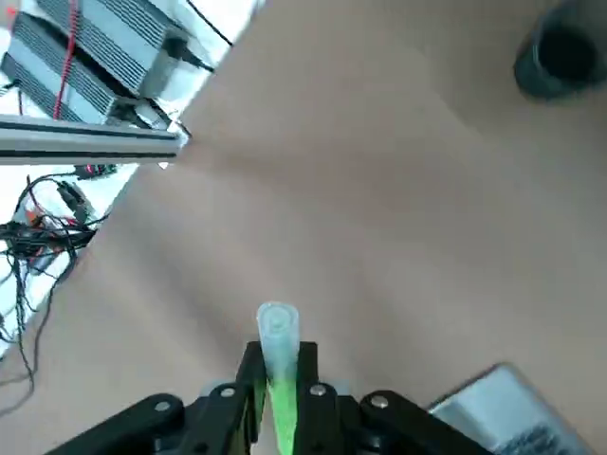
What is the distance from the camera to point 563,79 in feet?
1.36

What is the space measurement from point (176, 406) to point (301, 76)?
0.51 metres

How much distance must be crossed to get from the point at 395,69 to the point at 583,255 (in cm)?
33.6

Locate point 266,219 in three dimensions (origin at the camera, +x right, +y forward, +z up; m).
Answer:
(-0.061, 0.591, 0.016)

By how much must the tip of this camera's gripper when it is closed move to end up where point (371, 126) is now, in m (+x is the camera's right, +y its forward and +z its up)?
(0.101, 0.356, 0.198)

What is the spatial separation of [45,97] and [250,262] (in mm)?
469

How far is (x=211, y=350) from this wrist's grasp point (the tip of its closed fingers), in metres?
0.57

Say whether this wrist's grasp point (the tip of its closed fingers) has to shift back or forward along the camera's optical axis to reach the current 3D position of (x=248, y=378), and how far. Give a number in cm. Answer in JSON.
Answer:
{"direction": "back", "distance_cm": 3.6}

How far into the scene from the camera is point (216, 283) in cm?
64.6

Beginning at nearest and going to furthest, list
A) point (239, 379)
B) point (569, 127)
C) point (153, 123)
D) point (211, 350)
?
point (239, 379), point (569, 127), point (153, 123), point (211, 350)

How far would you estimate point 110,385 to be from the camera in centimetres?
78.5

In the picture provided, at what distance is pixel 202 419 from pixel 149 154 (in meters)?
0.54

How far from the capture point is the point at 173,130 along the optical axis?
611mm

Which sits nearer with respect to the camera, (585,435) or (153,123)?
(585,435)

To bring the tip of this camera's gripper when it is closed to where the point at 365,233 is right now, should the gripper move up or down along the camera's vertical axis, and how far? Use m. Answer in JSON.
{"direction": "up", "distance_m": 0.048}

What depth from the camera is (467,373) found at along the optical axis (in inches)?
20.81

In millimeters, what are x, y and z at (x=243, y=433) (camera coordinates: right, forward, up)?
(-18, 106, -59)

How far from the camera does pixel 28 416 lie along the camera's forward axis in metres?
0.90

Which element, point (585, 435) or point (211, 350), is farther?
point (211, 350)

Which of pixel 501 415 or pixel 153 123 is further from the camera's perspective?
pixel 153 123

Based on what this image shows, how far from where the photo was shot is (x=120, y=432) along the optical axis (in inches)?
3.60

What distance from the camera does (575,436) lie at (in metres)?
0.49

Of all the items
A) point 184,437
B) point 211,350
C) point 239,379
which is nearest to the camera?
point 184,437

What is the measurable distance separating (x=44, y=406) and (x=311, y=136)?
91.1cm

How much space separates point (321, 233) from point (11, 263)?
0.73 metres

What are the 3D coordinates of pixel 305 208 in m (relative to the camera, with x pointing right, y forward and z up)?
(0.002, 0.565, 0.032)

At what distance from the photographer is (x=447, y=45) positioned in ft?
1.52
